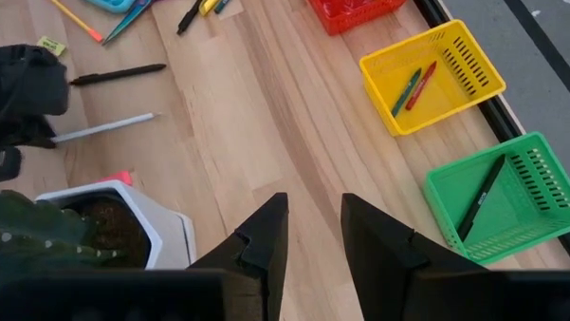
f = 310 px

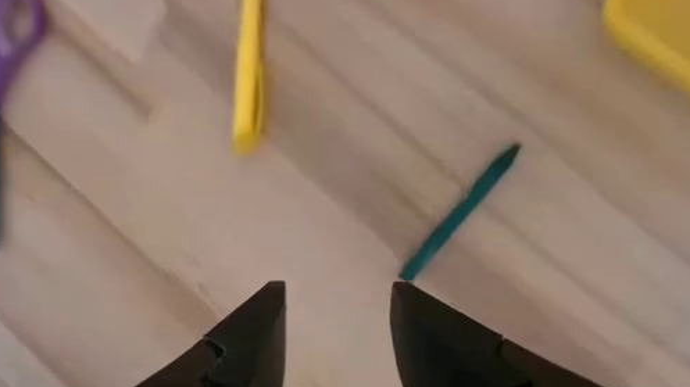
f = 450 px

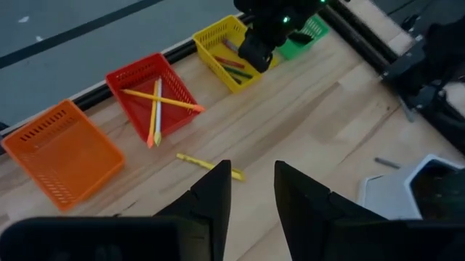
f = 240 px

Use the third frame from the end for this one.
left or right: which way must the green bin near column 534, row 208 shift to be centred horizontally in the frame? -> Left
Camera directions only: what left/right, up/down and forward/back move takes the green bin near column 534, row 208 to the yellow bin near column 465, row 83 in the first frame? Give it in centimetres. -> Left: 6.9 centimeters; up: 16.9 centimeters; forward: 3.6 centimeters
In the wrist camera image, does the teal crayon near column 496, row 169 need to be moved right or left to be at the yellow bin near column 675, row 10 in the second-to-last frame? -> Right
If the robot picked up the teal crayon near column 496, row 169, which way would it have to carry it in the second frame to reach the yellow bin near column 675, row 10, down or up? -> Up
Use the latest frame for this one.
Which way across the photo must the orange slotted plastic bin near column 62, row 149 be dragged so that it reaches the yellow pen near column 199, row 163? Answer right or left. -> Right
